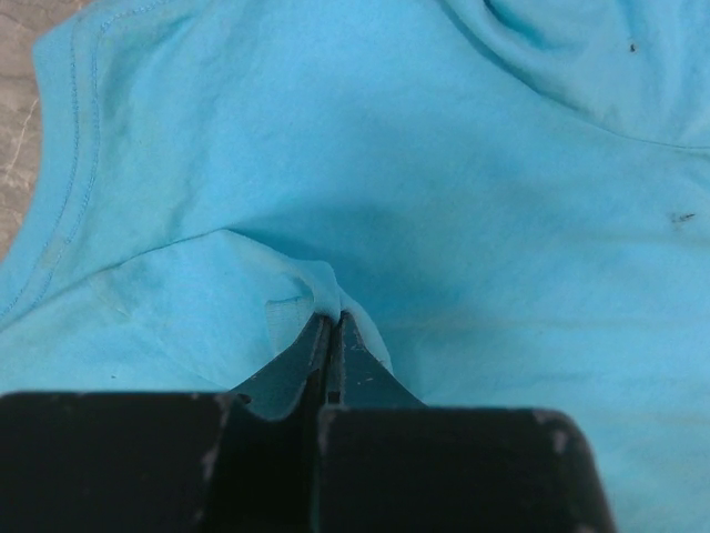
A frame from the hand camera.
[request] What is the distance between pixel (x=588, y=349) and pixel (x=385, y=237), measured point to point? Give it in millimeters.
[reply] 131mm.
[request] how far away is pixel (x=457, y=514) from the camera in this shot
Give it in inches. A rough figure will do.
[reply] 1in.
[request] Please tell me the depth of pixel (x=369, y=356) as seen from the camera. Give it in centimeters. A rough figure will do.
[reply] 10cm.
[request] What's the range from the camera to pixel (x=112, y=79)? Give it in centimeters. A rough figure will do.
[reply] 16cm.
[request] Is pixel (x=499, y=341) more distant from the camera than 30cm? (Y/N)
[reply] N.
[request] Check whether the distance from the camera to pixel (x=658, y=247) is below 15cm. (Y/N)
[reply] N.
